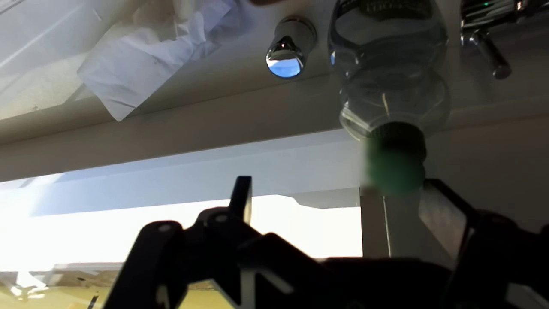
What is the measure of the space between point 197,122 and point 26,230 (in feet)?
1.687

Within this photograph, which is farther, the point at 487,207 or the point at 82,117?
the point at 82,117

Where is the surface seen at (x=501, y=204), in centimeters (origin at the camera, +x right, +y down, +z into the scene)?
(16.7, 3.6, 23.5)

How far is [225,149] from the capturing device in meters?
0.353

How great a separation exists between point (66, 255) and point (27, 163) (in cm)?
33.0

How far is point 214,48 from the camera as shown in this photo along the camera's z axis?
0.353m

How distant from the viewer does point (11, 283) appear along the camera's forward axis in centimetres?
125.0

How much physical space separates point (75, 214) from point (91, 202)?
0.302 feet

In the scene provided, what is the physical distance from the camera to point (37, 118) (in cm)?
51.5

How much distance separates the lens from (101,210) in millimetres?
502

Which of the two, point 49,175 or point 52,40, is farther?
point 49,175

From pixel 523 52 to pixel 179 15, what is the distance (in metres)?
0.320

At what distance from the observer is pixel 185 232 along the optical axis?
0.113 metres

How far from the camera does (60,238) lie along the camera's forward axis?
65.7cm

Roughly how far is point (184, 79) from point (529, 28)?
36.2 centimetres

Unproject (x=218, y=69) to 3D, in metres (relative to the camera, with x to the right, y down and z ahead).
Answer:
(-0.074, -0.109, 0.396)

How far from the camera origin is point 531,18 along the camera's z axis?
0.797 feet

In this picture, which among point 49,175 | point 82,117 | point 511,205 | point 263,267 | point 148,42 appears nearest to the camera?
point 263,267

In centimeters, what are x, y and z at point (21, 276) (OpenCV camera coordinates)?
(-94.4, 44.7, 116.3)

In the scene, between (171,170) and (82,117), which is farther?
(82,117)

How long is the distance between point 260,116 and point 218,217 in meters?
0.262

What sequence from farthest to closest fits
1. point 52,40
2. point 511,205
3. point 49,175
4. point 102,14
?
point 49,175 → point 52,40 → point 102,14 → point 511,205

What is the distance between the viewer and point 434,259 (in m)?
0.226
